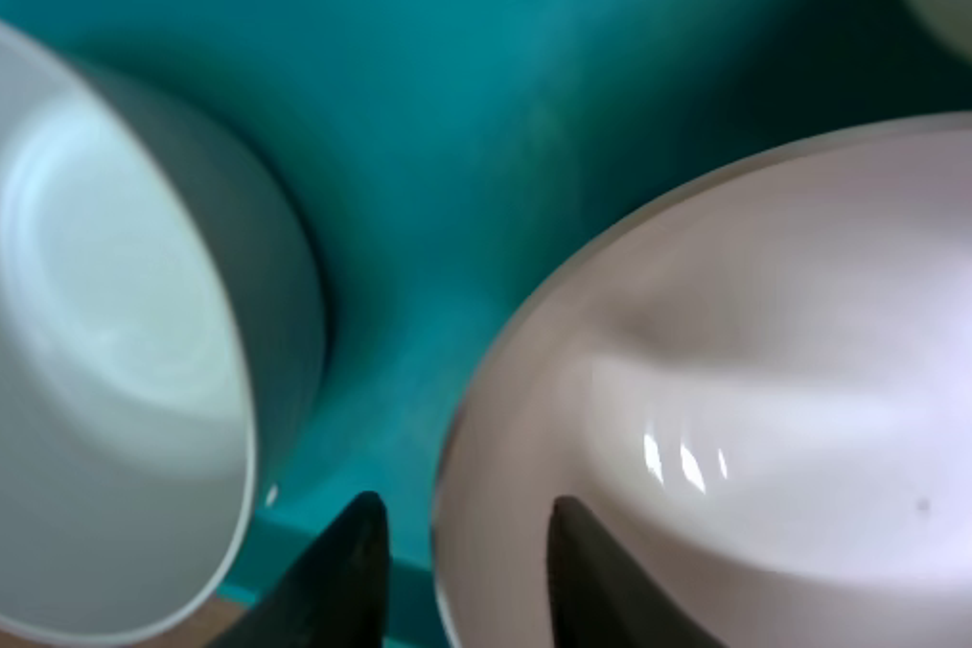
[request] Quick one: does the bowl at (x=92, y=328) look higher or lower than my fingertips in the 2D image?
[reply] higher
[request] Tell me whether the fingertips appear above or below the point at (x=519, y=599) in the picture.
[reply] above
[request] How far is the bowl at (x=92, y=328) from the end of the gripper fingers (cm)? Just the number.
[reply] 11.7
